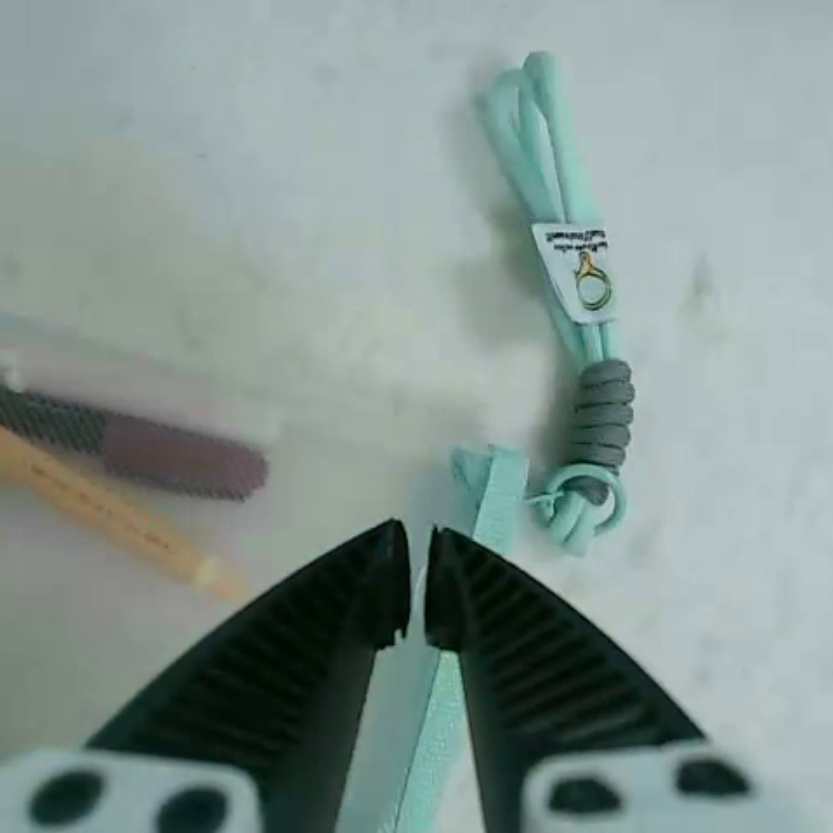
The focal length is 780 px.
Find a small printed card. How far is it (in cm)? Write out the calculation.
Pixel: (571, 250)
Edges: (568, 223), (581, 323)
Span in the image = sqrt((581 - 568)^2 + (323 - 223)^2) = 101 px
True span: about 3.0 cm
Depth = focal length * true span / span in the image = 780 * 3.0 / 101 = 23.2 cm
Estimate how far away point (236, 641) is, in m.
0.102
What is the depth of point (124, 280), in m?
0.211
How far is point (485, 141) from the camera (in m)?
0.233
